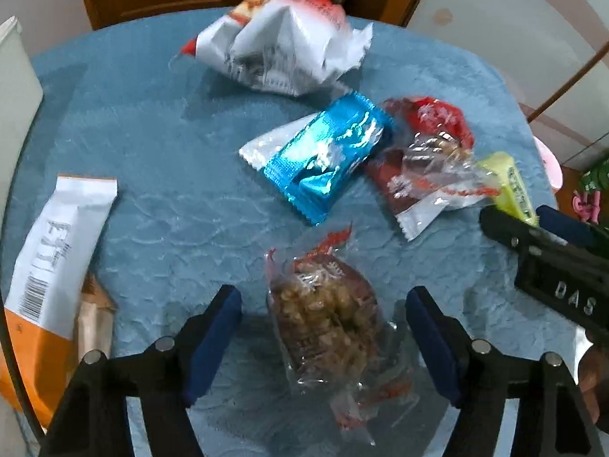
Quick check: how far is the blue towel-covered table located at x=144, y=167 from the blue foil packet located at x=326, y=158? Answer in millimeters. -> About 96 millimetres
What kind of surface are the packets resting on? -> They are resting on a blue surface with a wrinkled, textured look.
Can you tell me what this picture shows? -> A black two-fingered gripper is reaching toward a clear-wrapped brown snack, with several other colorful packets scattered around it on a blue surface.
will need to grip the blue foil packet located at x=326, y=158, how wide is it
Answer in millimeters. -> About 31 millimetres
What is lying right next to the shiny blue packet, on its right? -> A red and clear plastic-wrapped packet is lying next to it.
